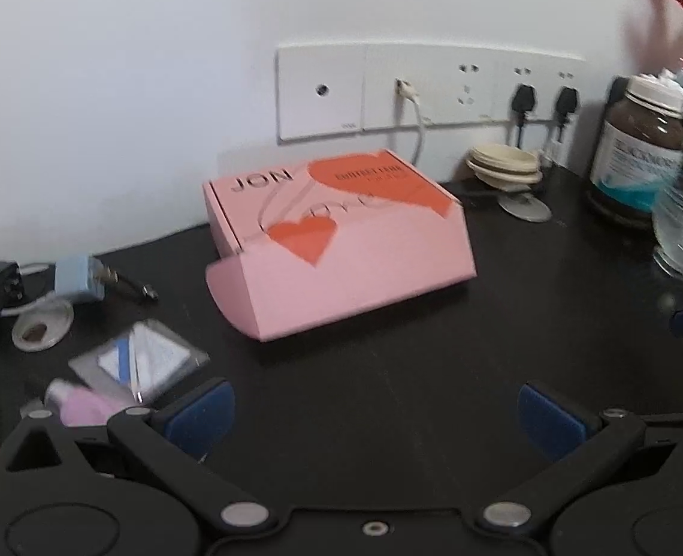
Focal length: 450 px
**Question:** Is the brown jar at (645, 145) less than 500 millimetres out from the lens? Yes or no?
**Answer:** yes

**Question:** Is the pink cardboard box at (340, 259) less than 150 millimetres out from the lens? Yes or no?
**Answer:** no

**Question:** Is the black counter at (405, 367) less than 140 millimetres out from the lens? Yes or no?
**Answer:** no

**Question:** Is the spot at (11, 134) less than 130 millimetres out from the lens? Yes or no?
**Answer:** no

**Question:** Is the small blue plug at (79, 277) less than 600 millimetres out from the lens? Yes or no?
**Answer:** yes

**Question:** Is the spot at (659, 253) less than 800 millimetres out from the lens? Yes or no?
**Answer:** yes

